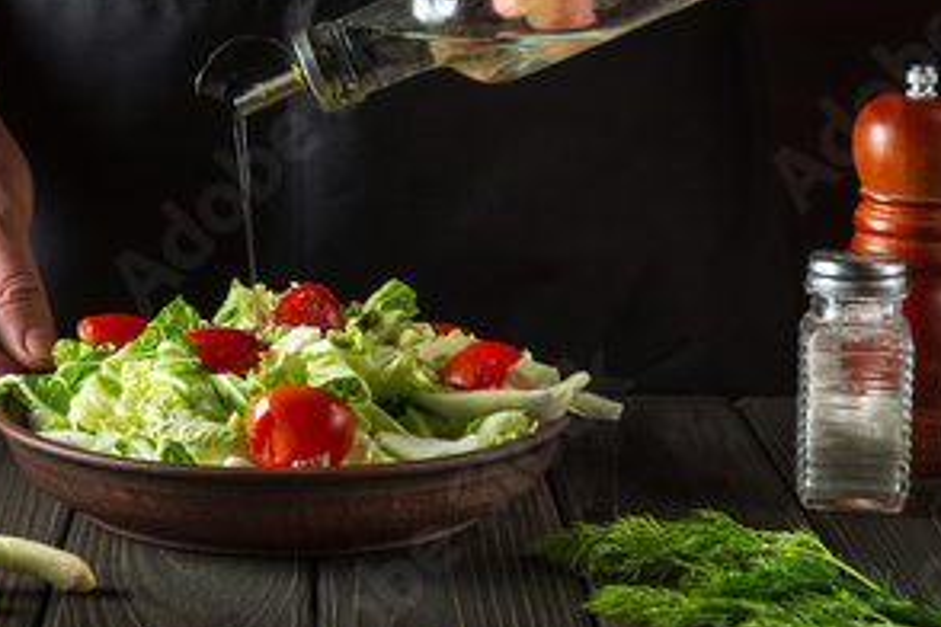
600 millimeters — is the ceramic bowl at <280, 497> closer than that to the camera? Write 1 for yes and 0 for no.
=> 0
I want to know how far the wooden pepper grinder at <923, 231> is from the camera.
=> 1158 millimeters
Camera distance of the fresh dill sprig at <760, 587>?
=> 1001 millimeters
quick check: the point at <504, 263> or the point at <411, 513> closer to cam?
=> The point at <411, 513>
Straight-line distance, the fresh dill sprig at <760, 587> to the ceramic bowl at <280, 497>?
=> 180 millimeters
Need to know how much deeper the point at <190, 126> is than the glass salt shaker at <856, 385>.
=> 351 millimeters
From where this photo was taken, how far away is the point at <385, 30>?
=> 1151 millimeters
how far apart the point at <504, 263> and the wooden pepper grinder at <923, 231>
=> 350 millimeters
